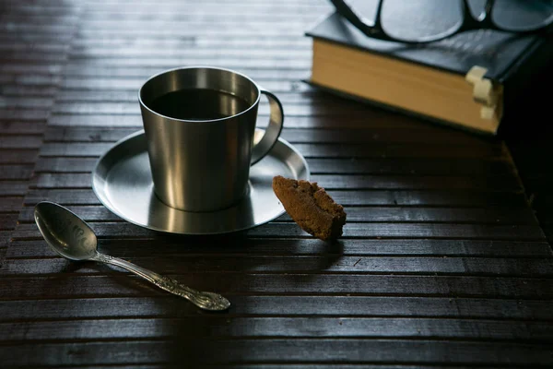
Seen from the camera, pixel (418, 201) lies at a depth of 25.5 in.
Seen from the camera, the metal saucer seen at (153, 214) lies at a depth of 23.9 in.
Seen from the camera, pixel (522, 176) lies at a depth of 26.6 in.
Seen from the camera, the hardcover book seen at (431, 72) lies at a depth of 28.2 in.
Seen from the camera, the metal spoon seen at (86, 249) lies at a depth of 23.2 in.
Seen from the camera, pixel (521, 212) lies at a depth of 25.2 in.
